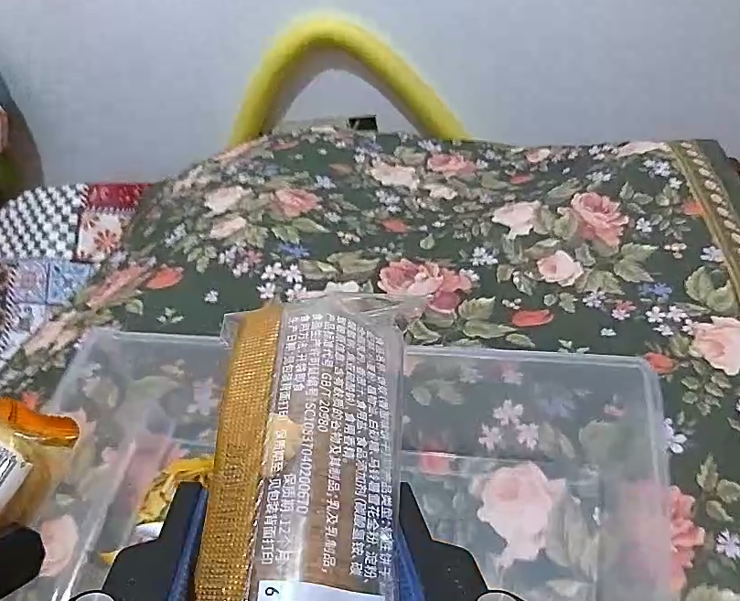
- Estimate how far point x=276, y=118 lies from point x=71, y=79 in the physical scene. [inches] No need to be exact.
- about 23 in
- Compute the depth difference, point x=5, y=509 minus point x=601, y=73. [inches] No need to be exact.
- about -42 in
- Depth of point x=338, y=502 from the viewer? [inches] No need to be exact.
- about 4 in
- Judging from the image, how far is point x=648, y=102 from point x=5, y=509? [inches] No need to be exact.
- about 58 in
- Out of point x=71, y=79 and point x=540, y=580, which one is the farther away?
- point x=71, y=79
